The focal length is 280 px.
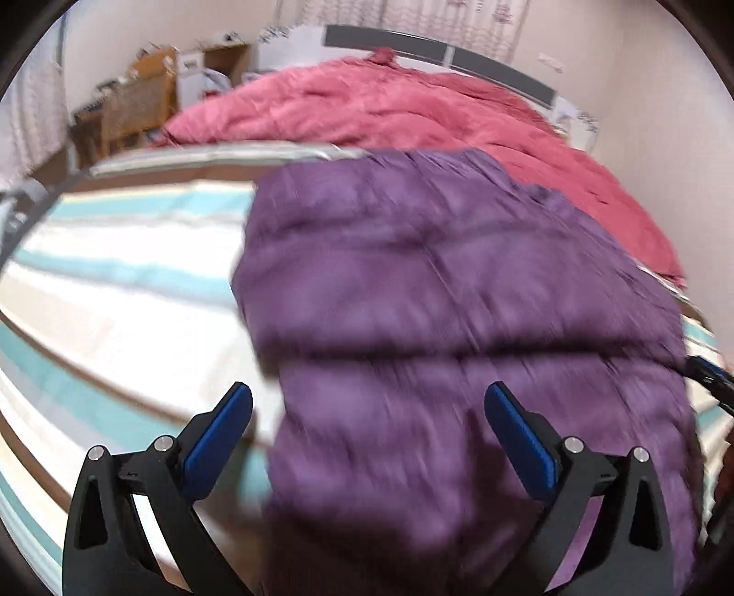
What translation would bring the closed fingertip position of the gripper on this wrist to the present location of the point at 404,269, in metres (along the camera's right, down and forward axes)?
(0.018, -0.053, 0.005)

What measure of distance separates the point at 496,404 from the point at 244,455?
0.110 metres

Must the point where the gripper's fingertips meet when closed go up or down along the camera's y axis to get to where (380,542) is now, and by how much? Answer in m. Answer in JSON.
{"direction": "down", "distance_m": 0.053}

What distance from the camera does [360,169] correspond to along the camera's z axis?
0.203 meters

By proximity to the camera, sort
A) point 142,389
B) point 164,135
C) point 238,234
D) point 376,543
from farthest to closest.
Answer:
point 164,135
point 238,234
point 142,389
point 376,543

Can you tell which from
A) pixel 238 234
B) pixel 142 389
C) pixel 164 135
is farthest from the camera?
pixel 164 135

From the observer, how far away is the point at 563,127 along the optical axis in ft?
4.930

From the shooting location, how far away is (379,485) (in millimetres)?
87

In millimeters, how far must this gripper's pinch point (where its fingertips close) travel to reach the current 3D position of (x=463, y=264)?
78

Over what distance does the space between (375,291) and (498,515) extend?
11.6 centimetres

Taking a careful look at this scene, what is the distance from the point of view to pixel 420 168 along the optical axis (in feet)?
0.772

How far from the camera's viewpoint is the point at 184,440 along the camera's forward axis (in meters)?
0.066

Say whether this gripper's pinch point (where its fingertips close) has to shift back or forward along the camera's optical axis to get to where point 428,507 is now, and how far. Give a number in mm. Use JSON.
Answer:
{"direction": "back", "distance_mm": 46}

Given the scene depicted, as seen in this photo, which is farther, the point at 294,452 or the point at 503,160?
the point at 503,160

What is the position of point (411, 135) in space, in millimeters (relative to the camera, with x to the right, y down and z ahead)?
(73, -282, 400)

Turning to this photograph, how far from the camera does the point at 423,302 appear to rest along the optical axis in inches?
4.84

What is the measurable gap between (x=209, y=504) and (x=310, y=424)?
65mm

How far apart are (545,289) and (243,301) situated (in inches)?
6.19

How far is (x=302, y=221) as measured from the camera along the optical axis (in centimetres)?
15.8

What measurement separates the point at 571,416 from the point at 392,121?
1.631ft

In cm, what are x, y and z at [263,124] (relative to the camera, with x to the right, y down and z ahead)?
(-17.7, -31.1, 38.3)

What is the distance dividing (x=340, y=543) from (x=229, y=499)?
52 mm

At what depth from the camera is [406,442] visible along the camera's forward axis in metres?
0.101

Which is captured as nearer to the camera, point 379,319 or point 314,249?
point 379,319

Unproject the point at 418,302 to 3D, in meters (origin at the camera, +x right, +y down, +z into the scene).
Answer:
(0.023, -0.002, 0.123)

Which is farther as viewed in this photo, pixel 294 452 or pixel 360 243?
pixel 360 243

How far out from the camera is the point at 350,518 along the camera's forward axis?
0.081 metres
